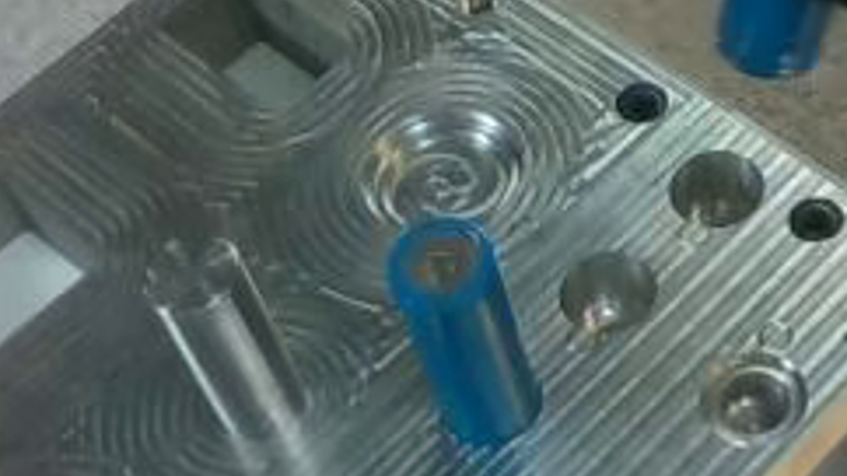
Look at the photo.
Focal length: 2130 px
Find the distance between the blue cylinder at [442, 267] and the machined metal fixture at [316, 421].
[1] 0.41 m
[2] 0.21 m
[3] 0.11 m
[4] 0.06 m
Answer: 4
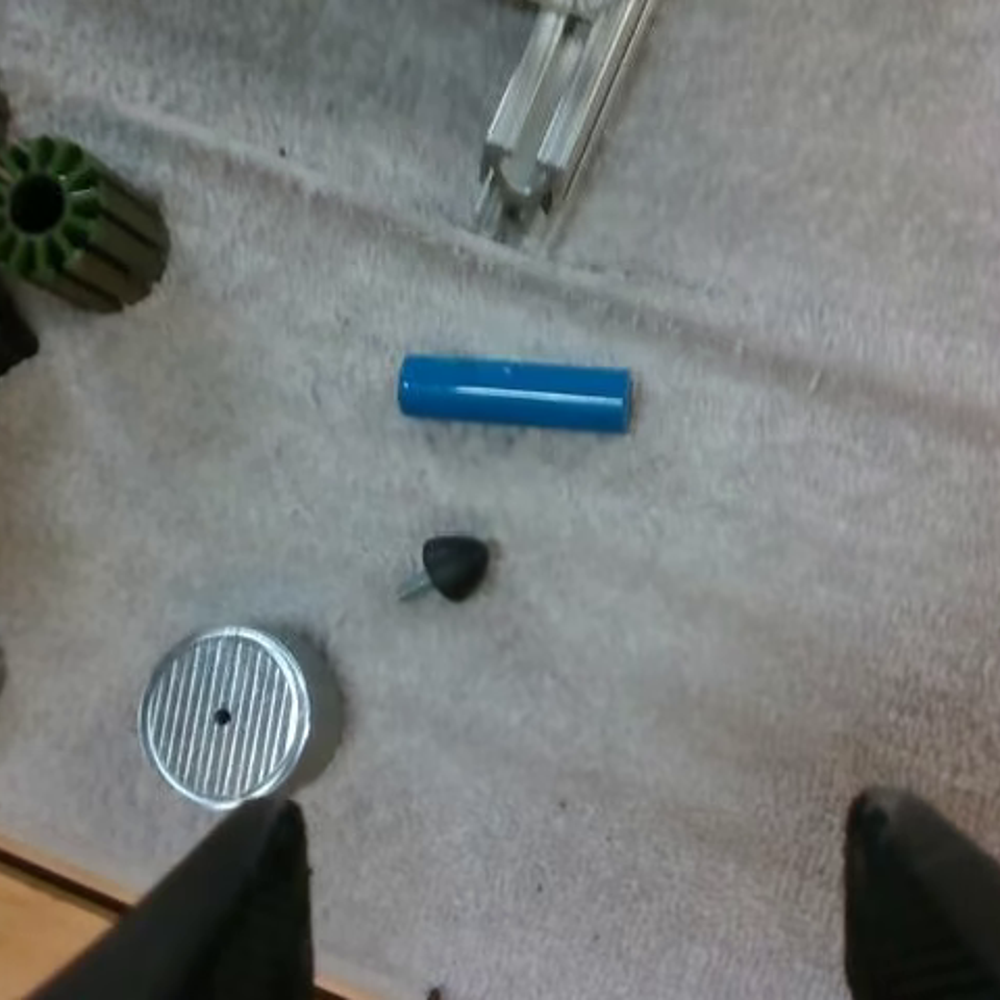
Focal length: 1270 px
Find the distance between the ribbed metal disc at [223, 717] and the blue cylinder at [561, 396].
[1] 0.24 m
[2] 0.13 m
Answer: 2
